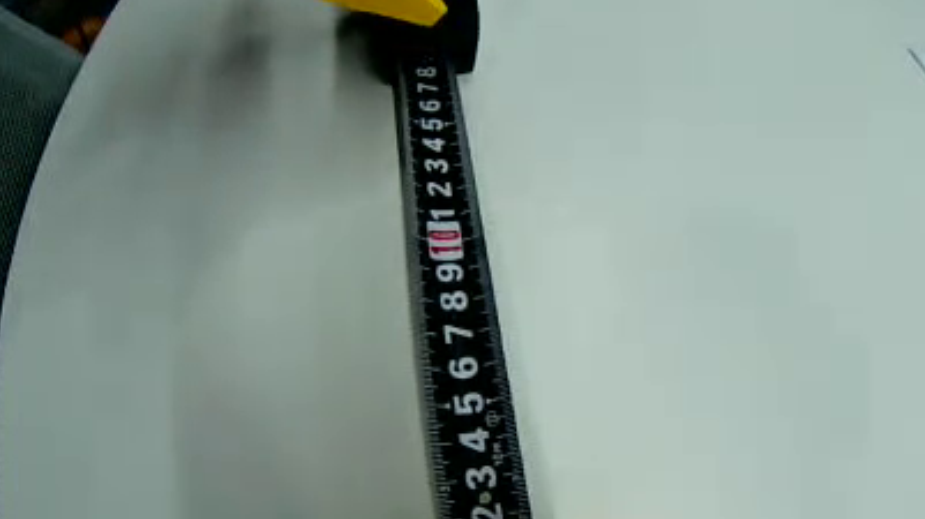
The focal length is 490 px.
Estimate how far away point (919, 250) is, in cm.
15.4
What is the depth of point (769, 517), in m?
0.124
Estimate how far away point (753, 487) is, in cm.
12.8
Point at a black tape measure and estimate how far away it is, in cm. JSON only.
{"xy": [480, 492], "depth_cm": 11.4}
